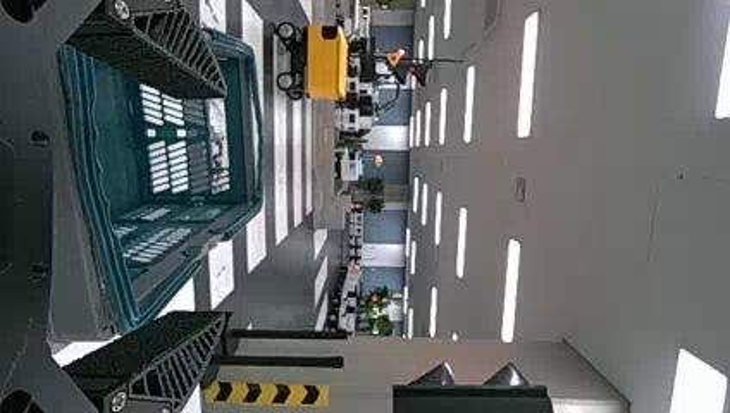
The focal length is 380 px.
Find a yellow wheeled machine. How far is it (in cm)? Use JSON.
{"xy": [315, 43], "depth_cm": 389.3}
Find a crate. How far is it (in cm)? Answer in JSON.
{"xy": [166, 152], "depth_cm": 46.8}
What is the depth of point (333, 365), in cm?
234.2
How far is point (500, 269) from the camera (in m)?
4.659
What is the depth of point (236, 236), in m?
2.875
